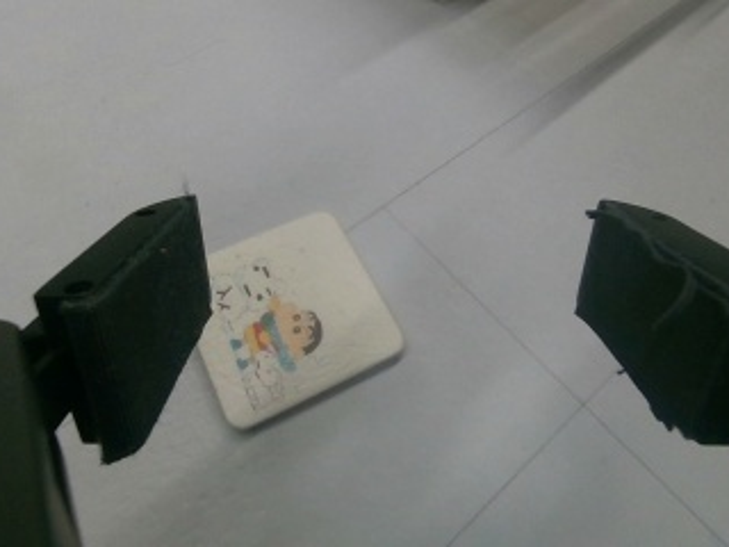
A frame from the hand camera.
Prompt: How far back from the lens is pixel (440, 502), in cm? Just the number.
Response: 13.3

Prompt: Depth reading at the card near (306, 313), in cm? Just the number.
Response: 15.3

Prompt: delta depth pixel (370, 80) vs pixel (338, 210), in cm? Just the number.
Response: 3.1

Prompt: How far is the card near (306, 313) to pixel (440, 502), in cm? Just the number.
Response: 6.6

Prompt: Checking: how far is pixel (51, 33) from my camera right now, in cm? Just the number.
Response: 21.7

